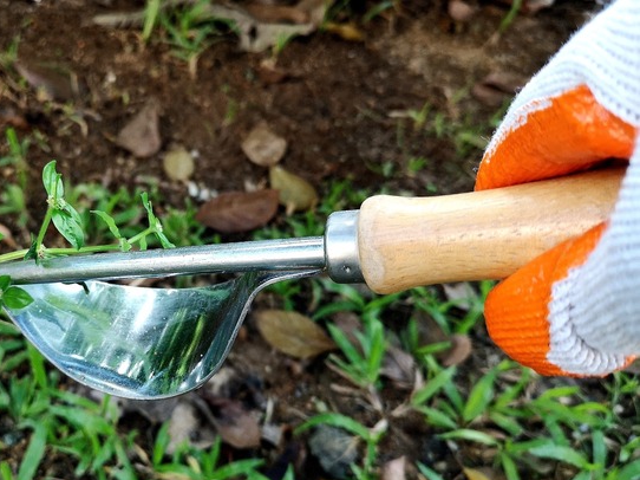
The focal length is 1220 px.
> Between point (x=5, y=425) and point (x=420, y=271), which is at greater depth?
A. point (x=5, y=425)
B. point (x=420, y=271)
A.
> Between point (x=189, y=369) and the wooden handle @ (x=476, y=229), which is at greater depth?
A. the wooden handle @ (x=476, y=229)
B. point (x=189, y=369)
B.
> Between the metal shaft and point (x=36, y=404), which is at greater depth?
A. the metal shaft
B. point (x=36, y=404)
B.
> The metal shaft @ (x=203, y=260) from point (x=5, y=425), distance?
A. 0.177 m
B. 0.314 m
A.
